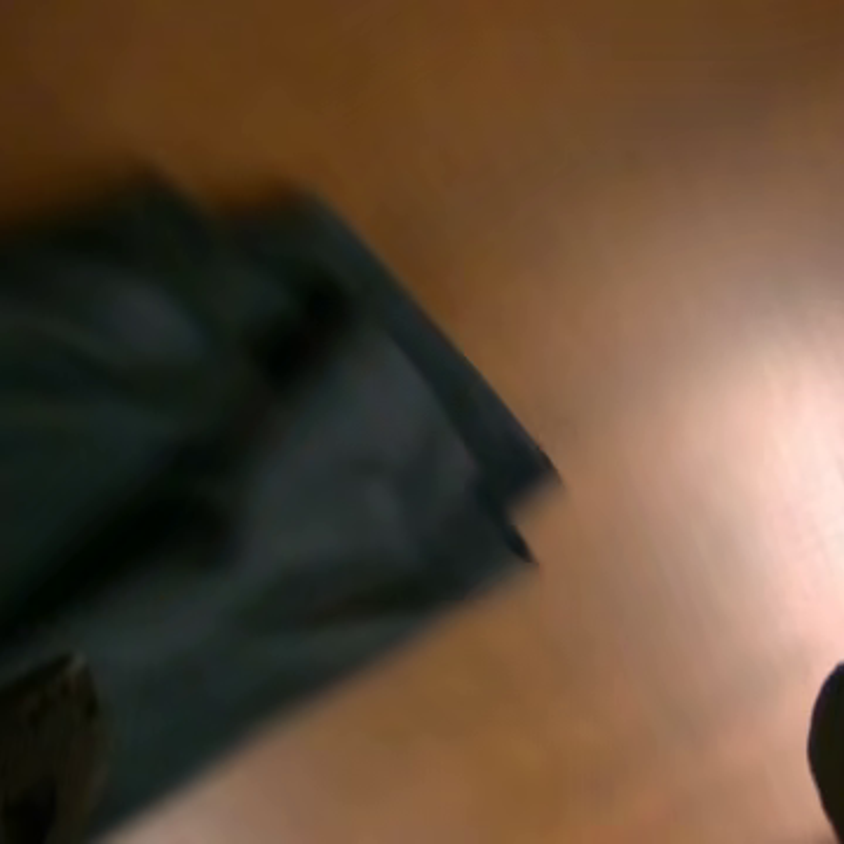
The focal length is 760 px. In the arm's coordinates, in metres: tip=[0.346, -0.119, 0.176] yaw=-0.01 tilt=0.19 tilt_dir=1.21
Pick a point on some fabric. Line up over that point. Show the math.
Fabric: at (132, 446)
Spot straight below the gripper: (427, 392)
Error right in the image ≈ -0.103 m
Error up in the image ≈ -0.018 m
Image right, in the arm's axes = (cos(yaw), sin(yaw)) = (cos(-0.01), sin(-0.01)) = (1.000, -0.010)
Image up, in the arm's axes = (-sin(yaw), cos(yaw)) = (0.010, 1.000)
Move = error right · image right + error up · image up = -0.103 · (1.000, -0.010) + (-0.018) · (0.010, 1.000) = (-0.103, -0.017) m
Target = tip + move = (0.346, -0.119) + (-0.103, -0.017) = (0.243, -0.136) m
Distance to move = √((-0.103)² + (-0.017)²) = 0.104 m
Lined up already (within 0.02 m)? 0.104 ≥ 0.02, so no
